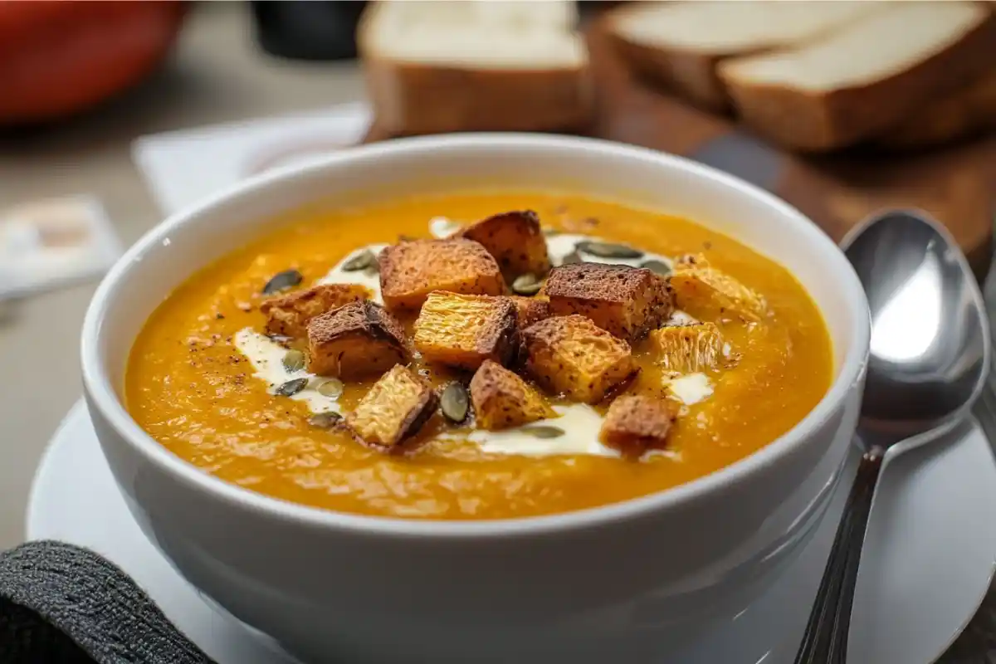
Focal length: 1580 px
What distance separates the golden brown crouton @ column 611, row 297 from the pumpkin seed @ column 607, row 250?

46 millimetres

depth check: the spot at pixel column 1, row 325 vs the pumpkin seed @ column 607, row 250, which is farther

the spot at pixel column 1, row 325

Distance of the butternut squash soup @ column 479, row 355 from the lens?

296 millimetres

